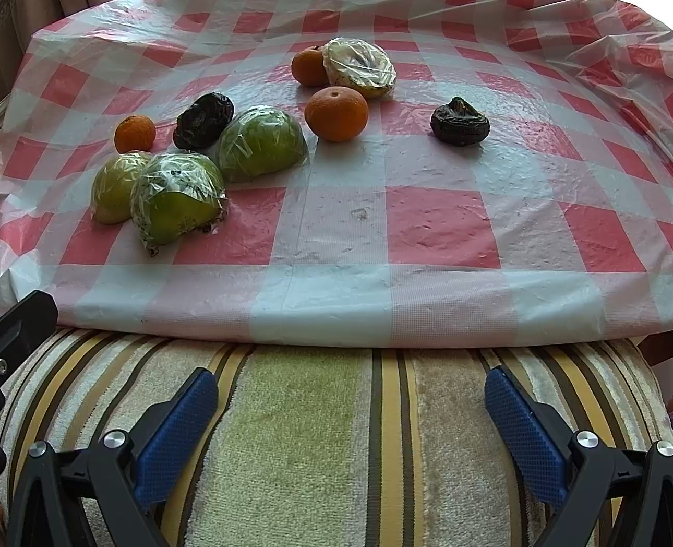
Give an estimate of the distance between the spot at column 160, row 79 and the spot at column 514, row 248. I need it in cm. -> A straight line from the spot at column 160, row 79 to the spot at column 514, row 248 would be 46.2 cm long.
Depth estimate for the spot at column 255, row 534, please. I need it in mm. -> The distance from the camera to the spot at column 255, row 534 is 69 mm.
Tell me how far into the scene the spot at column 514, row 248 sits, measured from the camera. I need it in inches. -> In camera coordinates, the spot at column 514, row 248 has a depth of 5.8 in.
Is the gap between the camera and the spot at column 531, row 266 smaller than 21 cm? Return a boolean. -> True
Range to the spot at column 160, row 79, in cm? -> From the lens, the spot at column 160, row 79 is about 33.5 cm away.
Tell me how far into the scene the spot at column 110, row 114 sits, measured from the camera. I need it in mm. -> The spot at column 110, row 114 sits 291 mm from the camera.
